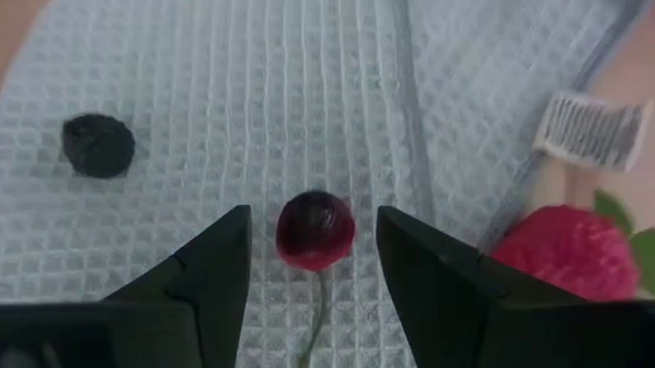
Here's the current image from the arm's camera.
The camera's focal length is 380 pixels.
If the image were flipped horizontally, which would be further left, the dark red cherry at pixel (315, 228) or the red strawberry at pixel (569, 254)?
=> the red strawberry
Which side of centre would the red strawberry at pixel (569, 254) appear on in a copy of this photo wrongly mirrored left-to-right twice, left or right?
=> right
